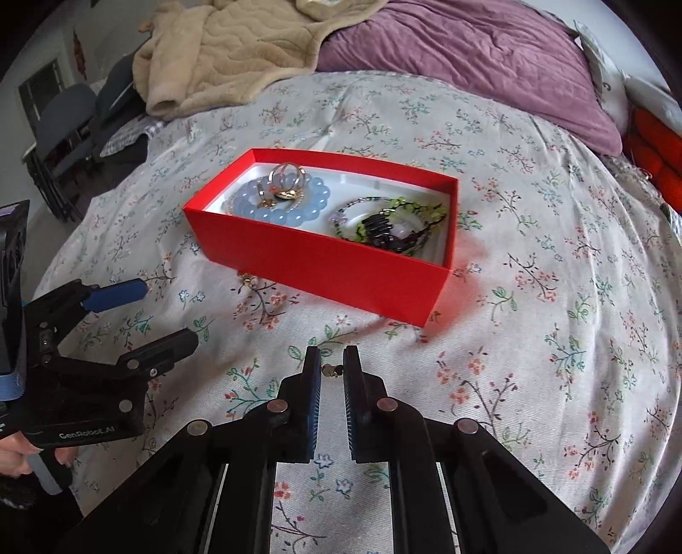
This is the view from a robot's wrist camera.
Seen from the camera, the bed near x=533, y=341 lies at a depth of 0.14 m.
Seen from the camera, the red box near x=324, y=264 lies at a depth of 0.15 m.
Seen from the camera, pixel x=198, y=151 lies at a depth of 0.37 m.
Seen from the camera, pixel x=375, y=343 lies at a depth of 0.15 m.
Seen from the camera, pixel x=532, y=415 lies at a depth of 0.11 m.
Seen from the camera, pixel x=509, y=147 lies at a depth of 0.26 m.
